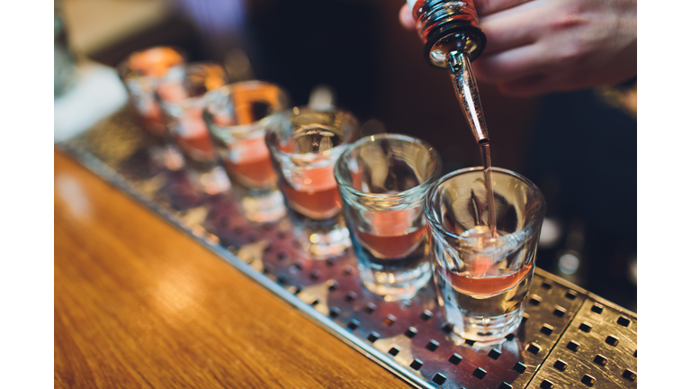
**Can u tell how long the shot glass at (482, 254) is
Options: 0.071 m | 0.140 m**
0.071 m

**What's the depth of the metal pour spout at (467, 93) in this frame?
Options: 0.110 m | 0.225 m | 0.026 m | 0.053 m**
0.225 m

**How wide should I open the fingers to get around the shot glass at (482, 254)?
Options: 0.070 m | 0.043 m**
0.043 m

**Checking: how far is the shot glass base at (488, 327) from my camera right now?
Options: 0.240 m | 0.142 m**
0.240 m

